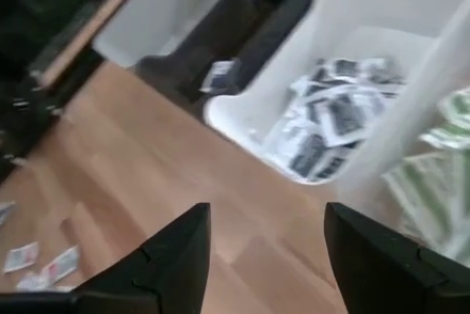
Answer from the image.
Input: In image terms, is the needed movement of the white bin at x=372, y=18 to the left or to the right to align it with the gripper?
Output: left
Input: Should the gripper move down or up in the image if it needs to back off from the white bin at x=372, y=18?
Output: down
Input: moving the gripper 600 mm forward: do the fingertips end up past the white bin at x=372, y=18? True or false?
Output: true
